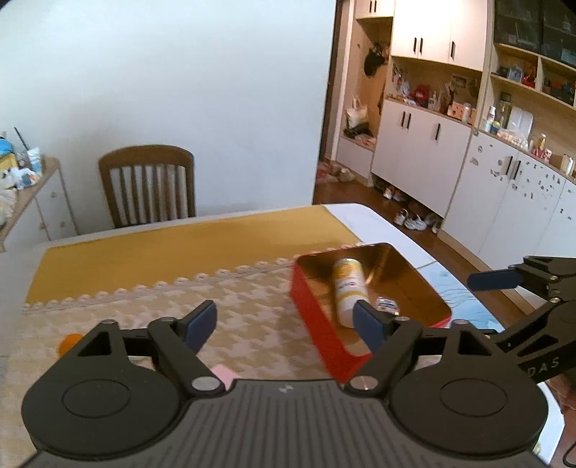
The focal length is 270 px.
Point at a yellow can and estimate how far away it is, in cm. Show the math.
Pixel: (349, 280)
Opposite edges: (334, 294), (367, 291)
Size in the image = √((367 − 334)² + (294 − 291)²) = 33 px
True size ≈ 4.6 cm
Distance from the camera = focal length × true size / size in the image = 270 × 4.6 / 33 = 37.6 cm
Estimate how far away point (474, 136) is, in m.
1.525
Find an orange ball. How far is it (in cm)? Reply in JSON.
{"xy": [67, 342], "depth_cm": 23.0}
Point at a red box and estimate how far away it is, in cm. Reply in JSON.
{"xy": [388, 272], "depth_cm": 45.2}
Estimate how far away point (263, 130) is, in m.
1.199
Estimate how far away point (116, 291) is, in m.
0.373
